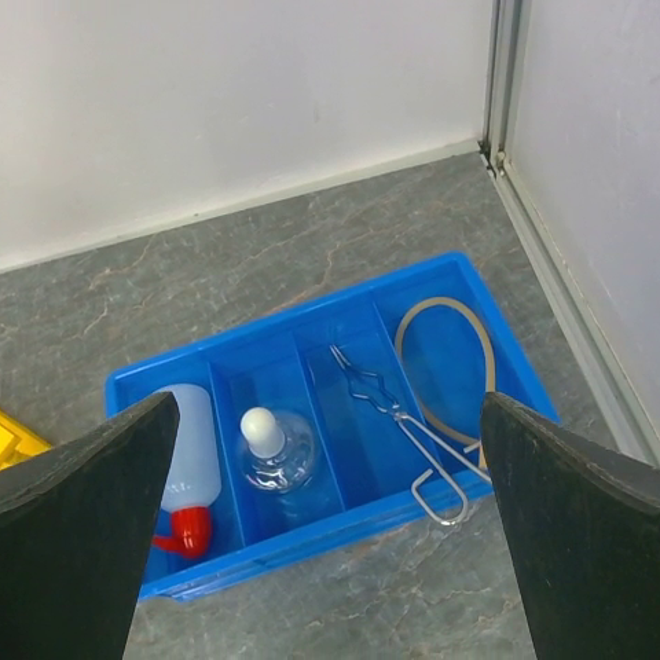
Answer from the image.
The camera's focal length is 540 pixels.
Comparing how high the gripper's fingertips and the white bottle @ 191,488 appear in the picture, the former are higher.
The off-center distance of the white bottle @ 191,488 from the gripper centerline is 11.8 centimeters to the left.
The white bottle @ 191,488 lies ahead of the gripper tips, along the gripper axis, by 11.2 centimeters.
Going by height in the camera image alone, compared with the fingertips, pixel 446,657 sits lower.
